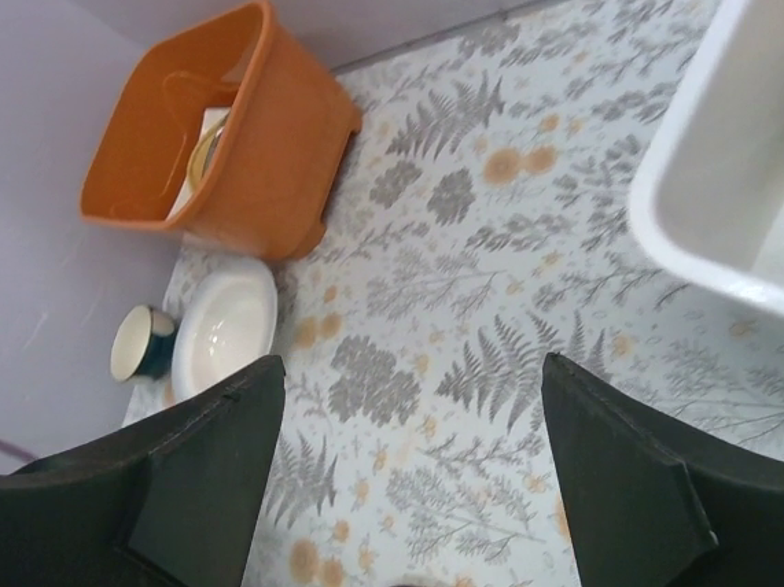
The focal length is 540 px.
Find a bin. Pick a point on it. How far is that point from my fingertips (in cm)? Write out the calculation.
Where the fingertips would meet: at (412, 366), depth ≈ 14.9 cm
Bin: at (257, 202), depth ≈ 57.2 cm
Ahead = object depth - fingertip depth = 57.2 - 14.9 = 42.3 cm
Right of the fingertips ≈ -16.9 cm
Down from the fingertips ≈ -12.0 cm
Total distance = √(ahead² + right² + down²) = √(42.3² + (-16.9)² + (-12.0)²) = 47.1 cm
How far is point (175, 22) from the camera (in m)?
0.76
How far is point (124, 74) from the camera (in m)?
0.84
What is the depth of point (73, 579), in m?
0.06
